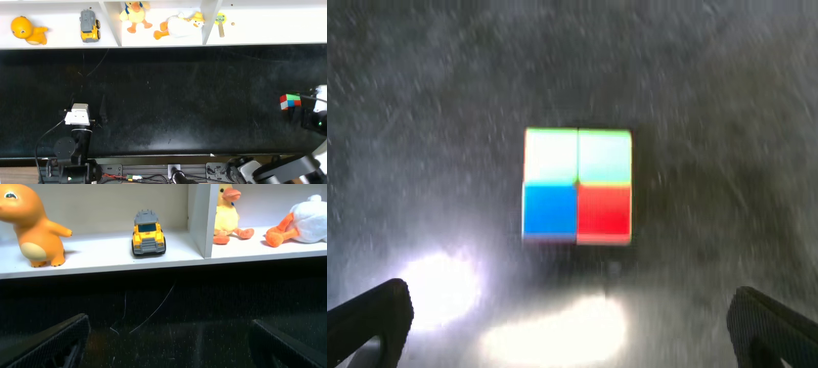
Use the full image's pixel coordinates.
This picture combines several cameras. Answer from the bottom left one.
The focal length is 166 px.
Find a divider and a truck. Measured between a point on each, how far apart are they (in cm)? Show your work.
Divider: at (200, 219), depth ≈ 30.6 cm
Truck: at (148, 233), depth ≈ 30.7 cm
Gap in the image plane ≈ 10.1 cm
Depth gap = 30.7 - 30.6 = 0.1 cm
Straight-line distance = √(gap in the image plane² + depth gap²) = √(10.1² + 0.1²) = 10.1 cm
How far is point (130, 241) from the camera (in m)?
0.39
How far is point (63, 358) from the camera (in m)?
0.08
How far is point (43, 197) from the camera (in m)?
0.41
